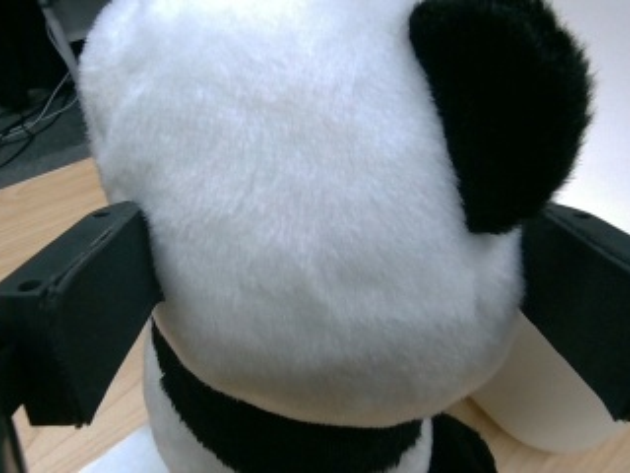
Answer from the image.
Out of the point at <378, 186> and the point at <489, 385>, the one further from the camera is the point at <489, 385>.
From where the picture was taken, the point at <44, 408> is about 0.07 m away.
The point at <333, 221> is at a depth of 0.07 m.
